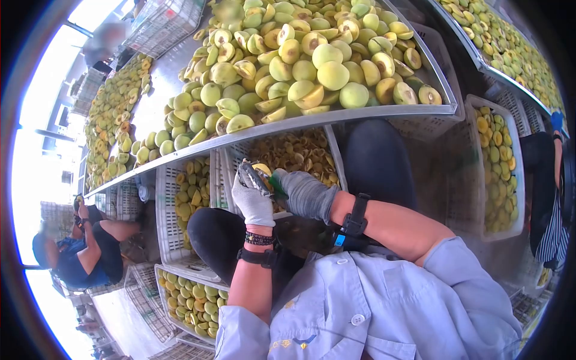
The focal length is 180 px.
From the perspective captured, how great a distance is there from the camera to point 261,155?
69.1 cm

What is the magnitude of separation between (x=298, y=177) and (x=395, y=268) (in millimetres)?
213

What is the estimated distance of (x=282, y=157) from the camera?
620 mm

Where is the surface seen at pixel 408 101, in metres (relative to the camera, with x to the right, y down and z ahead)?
(0.228, -0.169, 0.287)

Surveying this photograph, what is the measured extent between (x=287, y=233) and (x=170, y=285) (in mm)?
603

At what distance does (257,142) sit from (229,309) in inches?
24.90

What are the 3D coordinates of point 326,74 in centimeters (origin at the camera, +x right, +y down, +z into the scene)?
(5.9, -20.3, 28.9)

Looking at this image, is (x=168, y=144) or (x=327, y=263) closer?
(x=327, y=263)

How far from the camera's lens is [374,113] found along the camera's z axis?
290 millimetres

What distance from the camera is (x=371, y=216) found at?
26.7 cm

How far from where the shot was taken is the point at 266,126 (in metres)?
0.34

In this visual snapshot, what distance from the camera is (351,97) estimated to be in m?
0.30

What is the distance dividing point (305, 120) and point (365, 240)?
0.793 feet

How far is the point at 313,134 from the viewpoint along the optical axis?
648 mm

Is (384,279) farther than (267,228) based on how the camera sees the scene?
No

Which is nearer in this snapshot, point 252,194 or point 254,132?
point 252,194

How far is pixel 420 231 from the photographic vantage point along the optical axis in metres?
0.22

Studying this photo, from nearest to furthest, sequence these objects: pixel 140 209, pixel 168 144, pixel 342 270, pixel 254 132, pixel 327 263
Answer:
pixel 342 270, pixel 327 263, pixel 254 132, pixel 168 144, pixel 140 209

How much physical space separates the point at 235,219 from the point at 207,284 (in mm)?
365

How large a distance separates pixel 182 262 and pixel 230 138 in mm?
611

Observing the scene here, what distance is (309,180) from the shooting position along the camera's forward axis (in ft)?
1.03

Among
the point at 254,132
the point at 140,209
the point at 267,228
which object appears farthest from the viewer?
the point at 140,209

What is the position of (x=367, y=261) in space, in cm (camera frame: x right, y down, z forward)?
(11.2, 11.4, 24.6)
